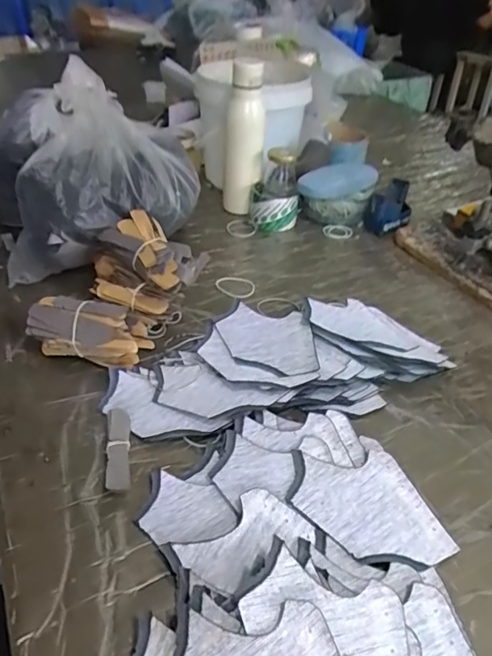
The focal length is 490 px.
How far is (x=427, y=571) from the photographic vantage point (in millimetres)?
382

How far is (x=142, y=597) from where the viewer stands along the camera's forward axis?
36.3cm

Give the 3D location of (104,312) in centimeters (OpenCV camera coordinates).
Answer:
(-15.6, -1.7, 53.4)

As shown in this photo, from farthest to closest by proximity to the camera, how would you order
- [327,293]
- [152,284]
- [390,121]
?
[390,121], [327,293], [152,284]

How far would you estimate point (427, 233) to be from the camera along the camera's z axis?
80.5 centimetres

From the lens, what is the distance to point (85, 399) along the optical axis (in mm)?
510

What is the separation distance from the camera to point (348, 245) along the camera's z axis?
0.80 meters

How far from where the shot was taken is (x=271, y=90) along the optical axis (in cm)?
77.9

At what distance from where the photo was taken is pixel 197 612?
1.073ft

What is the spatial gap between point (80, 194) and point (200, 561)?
1.518ft

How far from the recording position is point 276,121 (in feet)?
2.72

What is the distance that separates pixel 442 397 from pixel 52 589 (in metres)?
0.42

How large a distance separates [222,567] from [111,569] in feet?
0.28

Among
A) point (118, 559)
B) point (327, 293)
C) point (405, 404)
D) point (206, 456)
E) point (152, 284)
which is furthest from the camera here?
point (327, 293)

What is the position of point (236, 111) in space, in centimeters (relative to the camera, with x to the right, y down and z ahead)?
(-1.4, -34.5, 77.5)

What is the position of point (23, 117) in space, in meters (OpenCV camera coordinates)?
(-0.296, -0.280, 0.647)

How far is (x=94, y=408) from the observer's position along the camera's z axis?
1.645ft

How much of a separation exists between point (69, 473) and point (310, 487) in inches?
8.47

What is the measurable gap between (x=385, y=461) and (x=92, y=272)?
47.4 cm

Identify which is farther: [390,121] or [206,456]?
[390,121]

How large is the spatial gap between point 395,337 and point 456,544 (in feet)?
0.83

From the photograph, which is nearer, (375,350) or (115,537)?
(115,537)

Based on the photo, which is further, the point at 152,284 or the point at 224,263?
the point at 224,263
